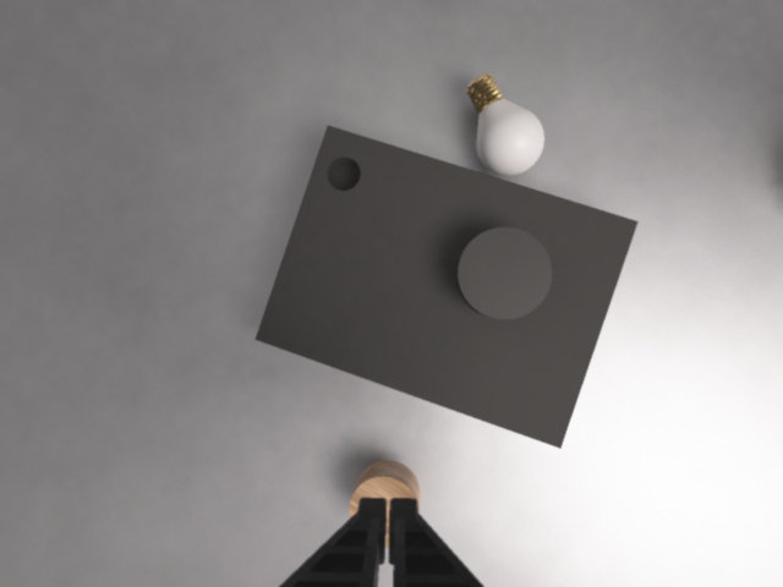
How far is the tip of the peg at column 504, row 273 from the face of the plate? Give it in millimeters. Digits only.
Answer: 16
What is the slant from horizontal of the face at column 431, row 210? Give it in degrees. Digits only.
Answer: 0
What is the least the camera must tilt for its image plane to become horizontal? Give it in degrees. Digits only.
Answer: 5
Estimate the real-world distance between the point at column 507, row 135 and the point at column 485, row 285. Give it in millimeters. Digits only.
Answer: 69
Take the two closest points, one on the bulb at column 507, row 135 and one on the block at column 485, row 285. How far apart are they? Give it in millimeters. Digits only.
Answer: 6
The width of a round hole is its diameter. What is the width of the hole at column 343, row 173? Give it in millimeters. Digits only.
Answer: 16
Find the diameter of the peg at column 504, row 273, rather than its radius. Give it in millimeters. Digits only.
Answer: 38
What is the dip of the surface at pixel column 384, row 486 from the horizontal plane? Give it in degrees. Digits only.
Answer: 0
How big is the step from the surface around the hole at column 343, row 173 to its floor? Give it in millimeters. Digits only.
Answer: 12
